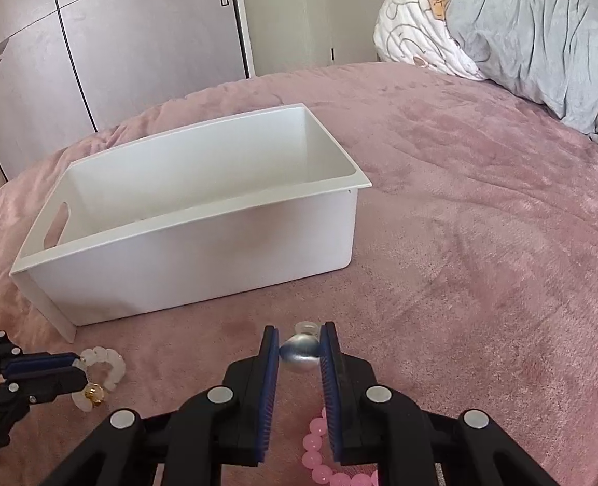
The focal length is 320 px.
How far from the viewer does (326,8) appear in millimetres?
2075

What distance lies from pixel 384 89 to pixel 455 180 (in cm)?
35.9

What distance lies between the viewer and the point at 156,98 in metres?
1.50

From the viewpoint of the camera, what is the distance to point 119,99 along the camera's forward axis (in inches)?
54.84

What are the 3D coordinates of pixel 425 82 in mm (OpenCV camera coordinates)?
(314, -403, 682)

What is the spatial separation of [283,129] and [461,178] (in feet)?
0.80

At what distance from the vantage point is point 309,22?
7.008ft

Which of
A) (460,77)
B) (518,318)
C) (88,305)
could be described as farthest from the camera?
(460,77)

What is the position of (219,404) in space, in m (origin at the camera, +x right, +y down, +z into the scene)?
(-0.021, 0.042, 0.074)

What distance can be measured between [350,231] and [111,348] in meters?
0.23

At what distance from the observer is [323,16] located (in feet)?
6.98

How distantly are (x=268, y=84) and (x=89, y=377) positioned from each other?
2.058 feet

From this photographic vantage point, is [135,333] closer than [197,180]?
Yes

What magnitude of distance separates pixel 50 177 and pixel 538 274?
0.77 metres

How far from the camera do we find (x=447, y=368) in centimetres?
19.5

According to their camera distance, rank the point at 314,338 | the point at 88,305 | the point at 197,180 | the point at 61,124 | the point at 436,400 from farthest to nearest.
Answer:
the point at 61,124 > the point at 197,180 > the point at 88,305 > the point at 436,400 > the point at 314,338

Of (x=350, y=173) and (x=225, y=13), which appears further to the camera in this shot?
(x=225, y=13)

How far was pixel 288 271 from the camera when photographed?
10.60 inches

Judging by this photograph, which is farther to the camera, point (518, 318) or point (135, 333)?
point (135, 333)

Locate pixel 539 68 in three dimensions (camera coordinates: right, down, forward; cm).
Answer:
(58.4, -43.1, 52.3)

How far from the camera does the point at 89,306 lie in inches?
9.32

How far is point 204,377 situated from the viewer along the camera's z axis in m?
0.21

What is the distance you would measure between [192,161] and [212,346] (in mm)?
213
